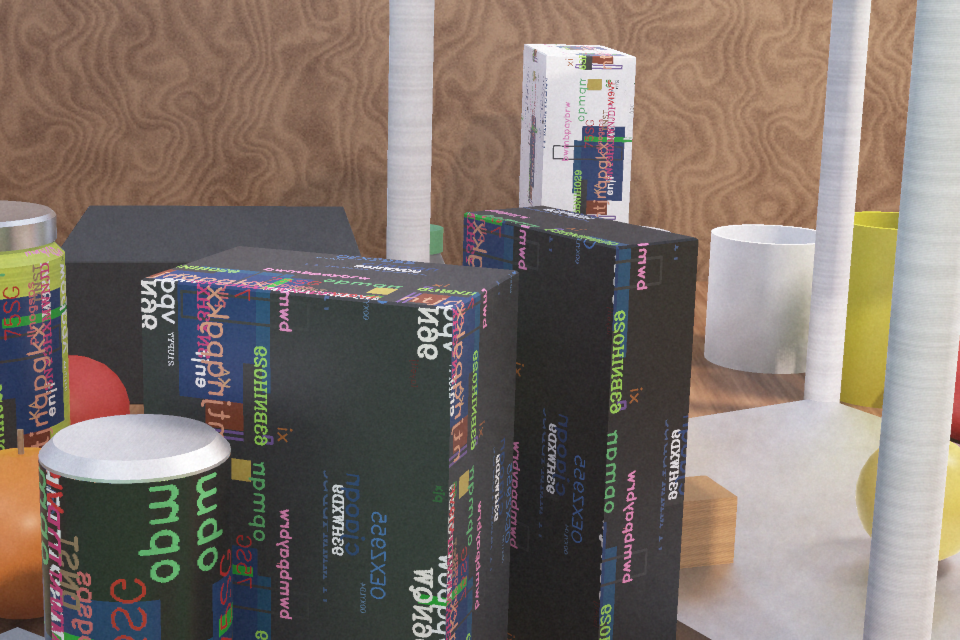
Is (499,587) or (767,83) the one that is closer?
(499,587)

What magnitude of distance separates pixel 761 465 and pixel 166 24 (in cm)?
73.3

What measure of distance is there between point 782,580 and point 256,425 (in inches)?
11.55

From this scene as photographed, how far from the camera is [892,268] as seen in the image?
97.2 centimetres

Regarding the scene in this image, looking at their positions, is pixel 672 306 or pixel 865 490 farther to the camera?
pixel 865 490

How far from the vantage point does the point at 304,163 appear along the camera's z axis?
4.474ft

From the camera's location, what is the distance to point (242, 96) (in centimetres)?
135.1

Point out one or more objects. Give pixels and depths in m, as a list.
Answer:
- box [595, 419]: 0.559 m

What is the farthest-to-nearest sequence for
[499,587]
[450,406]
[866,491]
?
1. [866,491]
2. [499,587]
3. [450,406]

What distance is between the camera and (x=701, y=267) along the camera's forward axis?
1386mm

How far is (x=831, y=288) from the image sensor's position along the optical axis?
3.099ft

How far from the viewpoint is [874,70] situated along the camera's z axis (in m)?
1.349

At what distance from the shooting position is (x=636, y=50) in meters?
1.344

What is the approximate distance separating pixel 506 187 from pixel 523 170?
6.92 inches

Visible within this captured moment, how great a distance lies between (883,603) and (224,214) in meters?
0.704

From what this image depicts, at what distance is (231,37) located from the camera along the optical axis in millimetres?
1340

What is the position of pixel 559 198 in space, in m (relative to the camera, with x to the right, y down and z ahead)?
(0.054, -0.083, 1.071)

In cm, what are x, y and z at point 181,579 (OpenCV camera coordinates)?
(-8.2, 7.1, 42.8)
